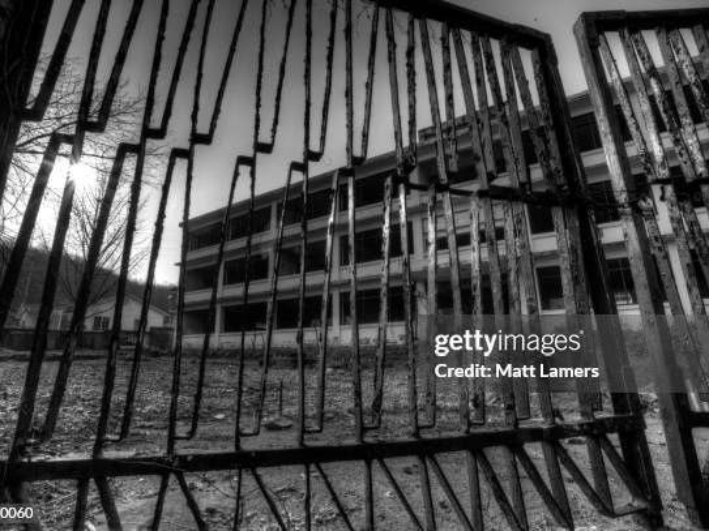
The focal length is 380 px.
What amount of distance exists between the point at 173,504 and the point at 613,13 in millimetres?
4903

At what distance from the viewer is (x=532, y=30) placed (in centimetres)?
297

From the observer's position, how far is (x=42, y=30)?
5.16 ft

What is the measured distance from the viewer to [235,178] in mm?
1705

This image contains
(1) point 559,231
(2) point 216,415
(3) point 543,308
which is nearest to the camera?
(1) point 559,231

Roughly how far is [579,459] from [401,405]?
367 cm

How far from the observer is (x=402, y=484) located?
288 cm

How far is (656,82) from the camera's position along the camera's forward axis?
298cm

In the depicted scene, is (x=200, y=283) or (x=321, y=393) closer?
(x=321, y=393)

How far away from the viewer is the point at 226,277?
29.8 meters

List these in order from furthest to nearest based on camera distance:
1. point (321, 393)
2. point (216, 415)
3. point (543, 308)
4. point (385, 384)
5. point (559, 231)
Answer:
point (543, 308), point (385, 384), point (216, 415), point (559, 231), point (321, 393)

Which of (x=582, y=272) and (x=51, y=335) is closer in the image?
(x=582, y=272)

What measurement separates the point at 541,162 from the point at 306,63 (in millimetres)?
1751

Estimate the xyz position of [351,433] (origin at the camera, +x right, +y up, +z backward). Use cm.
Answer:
(-3, -184, -411)

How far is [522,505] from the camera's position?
5.94ft

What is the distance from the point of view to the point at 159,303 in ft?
177

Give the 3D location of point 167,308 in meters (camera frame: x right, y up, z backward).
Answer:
(-26.12, -6.02, -52.08)

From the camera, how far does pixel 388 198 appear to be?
212 cm

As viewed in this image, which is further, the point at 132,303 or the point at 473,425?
the point at 132,303

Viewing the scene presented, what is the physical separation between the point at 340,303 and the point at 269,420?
1757 centimetres

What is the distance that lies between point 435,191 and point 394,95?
0.75 m

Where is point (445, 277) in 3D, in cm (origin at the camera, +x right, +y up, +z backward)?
(481, -62, -2001)

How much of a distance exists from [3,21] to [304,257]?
152 centimetres
